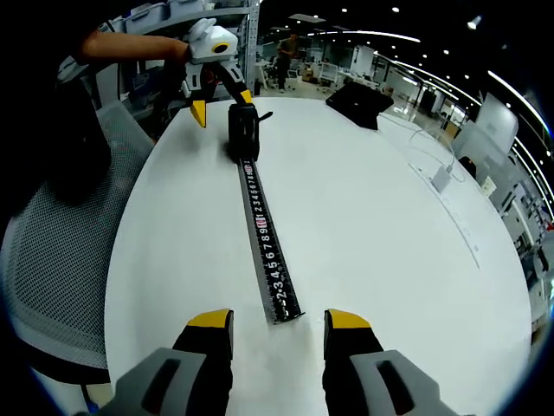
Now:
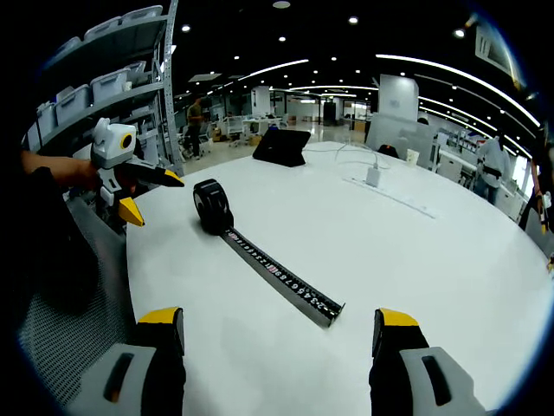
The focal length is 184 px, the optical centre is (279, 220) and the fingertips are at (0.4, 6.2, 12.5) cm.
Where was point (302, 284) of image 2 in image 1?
[279, 258]
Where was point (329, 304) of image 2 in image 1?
[290, 300]
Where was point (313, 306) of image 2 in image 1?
[272, 292]
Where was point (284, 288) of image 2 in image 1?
[257, 252]
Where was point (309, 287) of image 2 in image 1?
[284, 265]
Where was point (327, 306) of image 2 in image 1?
[287, 301]
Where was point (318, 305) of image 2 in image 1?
[278, 293]
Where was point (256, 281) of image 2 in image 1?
[239, 228]
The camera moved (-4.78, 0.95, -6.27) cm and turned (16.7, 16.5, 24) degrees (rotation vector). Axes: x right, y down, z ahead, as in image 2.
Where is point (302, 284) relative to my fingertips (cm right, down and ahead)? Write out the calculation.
In image 1: (279, 258)
Lens distortion: small
Without the rotation = (279, 258) rotated by (-16.7, -16.5, -24) degrees = (253, 328)
Shift in x = 253 - 302 = -49 px
Pixels from centre = 253 - 279 = -26 px
Depth = (focal length × move right - pixels from centre × move ahead) / shift = (184 × (-4.78) - (-26) × (-6.27)) / (-49) = (-879.52 - 163.02) / (-49) = -1042.54 / (-49) = 21.3 cm
Right of the camera ≈ 2.8 cm
Down from the camera ≈ 7.8 cm
From the fingertips = (right, down, depth) - fingertips = (2.8, 7.8, 21.3) - (0.4, 6.2, 12.5) = (2.4, 1.6, 8.8) cm
Between the fingers? no
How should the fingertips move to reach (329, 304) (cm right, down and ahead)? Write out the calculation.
In image 1: (290, 300)
Lens distortion: too large to triangulate
Estimated depth ≈ 18.1 cm
Right of the camera ≈ 5.5 cm
Down from the camera ≈ 9.2 cm
From the fingertips = (right, down, depth) - fingertips = (5.5, 9.2, 18.1) - (0.4, 6.2, 12.5) = (5.1, 3.0, 5.6) cm
Between the fingers? no
